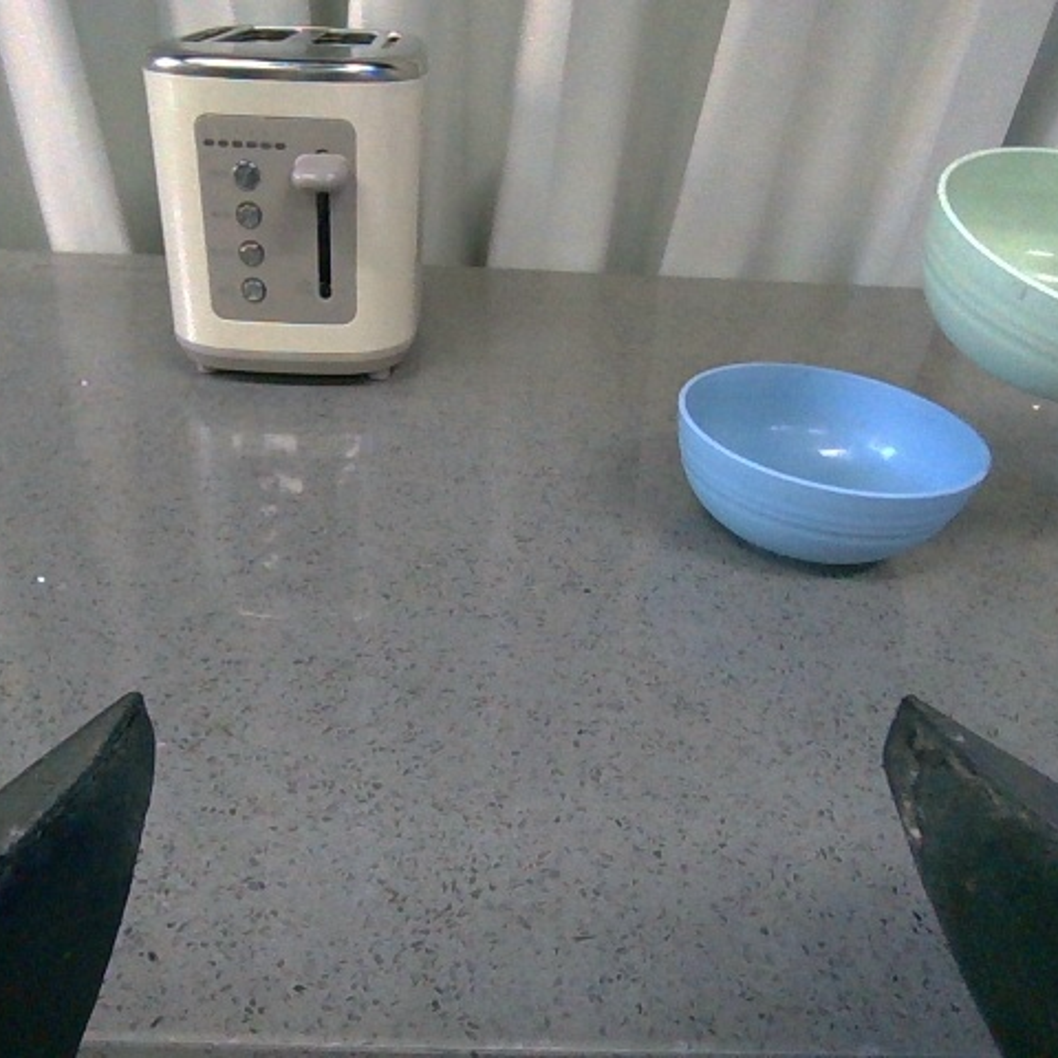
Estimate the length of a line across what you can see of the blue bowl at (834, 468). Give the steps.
Real size ≈ 11.7 cm
Edges: (679, 430), (966, 501)
Size in the image = √((966 − 679)² + (501 − 430)²) = 296 px
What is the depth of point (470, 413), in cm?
52.1
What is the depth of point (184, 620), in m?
0.35
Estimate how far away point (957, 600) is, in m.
0.38
